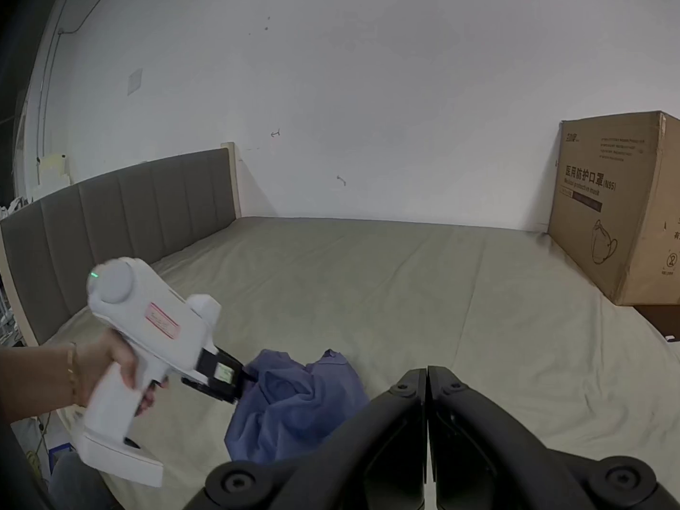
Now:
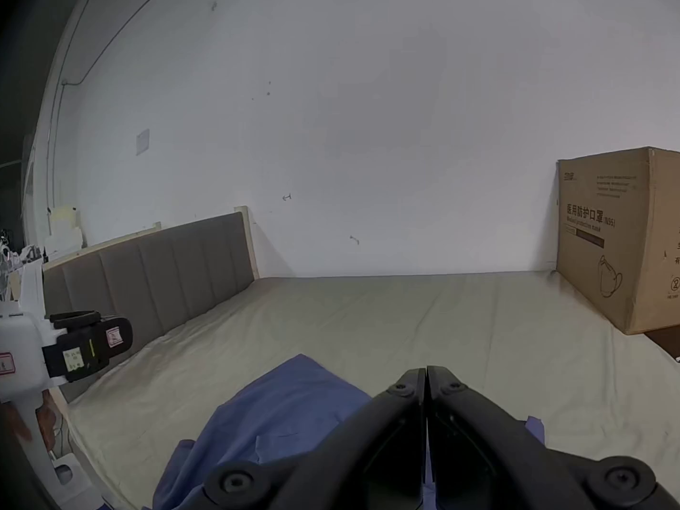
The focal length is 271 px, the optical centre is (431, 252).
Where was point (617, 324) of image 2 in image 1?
[606, 292]
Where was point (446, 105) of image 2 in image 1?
[450, 51]
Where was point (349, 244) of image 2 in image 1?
[335, 185]
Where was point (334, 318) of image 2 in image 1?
[311, 256]
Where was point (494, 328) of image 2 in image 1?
[478, 280]
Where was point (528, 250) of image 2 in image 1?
[521, 209]
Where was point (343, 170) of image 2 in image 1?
[336, 109]
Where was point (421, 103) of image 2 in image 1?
[425, 47]
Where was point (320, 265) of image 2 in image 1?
[304, 206]
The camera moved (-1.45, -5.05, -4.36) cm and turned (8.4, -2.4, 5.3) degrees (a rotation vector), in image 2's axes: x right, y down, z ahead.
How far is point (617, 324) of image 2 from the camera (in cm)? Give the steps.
Same point in image 1: (606, 292)
Lens distortion: too large to triangulate
Depth by eye ≈ 65.4 cm
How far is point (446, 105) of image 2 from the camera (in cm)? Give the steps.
Same point in image 1: (450, 51)
Lens distortion: too large to triangulate
Depth by eye ≈ 103.7 cm
